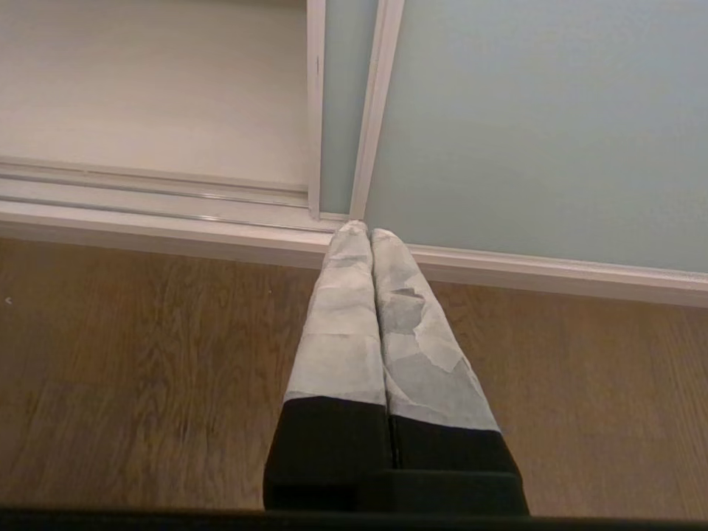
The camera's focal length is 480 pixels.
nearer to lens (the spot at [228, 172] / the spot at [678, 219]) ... The spot at [678, 219].
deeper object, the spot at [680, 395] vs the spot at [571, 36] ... The spot at [680, 395].
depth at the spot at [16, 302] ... 71.1 cm.
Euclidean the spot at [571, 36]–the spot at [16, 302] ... 81.7 cm.
